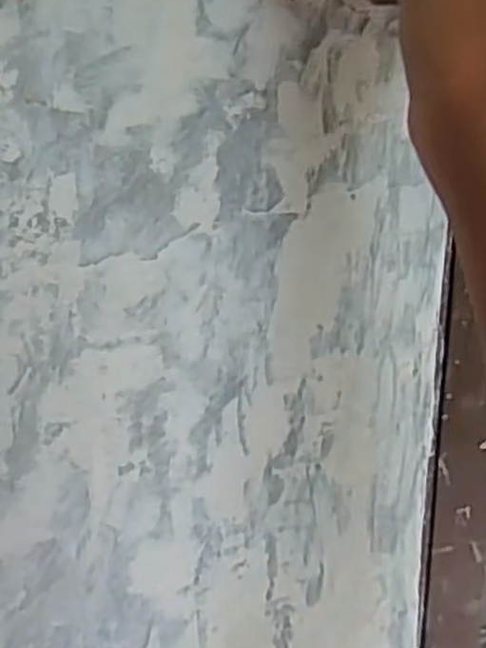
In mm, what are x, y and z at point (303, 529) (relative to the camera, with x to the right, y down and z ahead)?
(34, 116, 444)

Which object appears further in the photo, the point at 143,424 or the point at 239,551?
the point at 239,551

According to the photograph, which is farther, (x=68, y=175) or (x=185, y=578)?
(x=185, y=578)

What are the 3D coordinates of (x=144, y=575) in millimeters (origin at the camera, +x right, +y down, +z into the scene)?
(-52, 131, 404)

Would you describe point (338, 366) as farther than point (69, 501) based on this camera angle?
Yes

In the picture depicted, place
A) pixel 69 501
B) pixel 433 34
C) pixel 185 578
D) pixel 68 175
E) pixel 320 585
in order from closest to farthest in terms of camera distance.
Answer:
pixel 433 34 → pixel 68 175 → pixel 69 501 → pixel 185 578 → pixel 320 585

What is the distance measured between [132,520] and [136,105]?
0.210 meters

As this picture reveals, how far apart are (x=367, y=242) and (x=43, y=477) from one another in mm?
212

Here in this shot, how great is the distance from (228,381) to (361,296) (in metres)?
0.092

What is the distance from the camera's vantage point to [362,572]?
471mm

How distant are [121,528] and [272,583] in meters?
0.103

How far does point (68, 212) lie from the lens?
13.33 inches

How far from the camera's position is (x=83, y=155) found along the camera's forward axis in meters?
0.335

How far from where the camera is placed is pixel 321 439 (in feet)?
1.431

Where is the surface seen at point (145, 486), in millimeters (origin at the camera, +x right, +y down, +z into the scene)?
(-51, 83, 392)

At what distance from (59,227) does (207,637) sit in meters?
0.243

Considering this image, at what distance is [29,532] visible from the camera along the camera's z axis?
0.369m

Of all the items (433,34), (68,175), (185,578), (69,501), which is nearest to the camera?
(433,34)

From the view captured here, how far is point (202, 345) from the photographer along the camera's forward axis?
1.271 feet

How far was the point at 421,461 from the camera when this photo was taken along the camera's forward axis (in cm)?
47.3

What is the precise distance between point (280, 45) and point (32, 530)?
0.270 m

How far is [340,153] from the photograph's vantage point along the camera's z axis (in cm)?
39.9

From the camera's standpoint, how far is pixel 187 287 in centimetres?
37.6
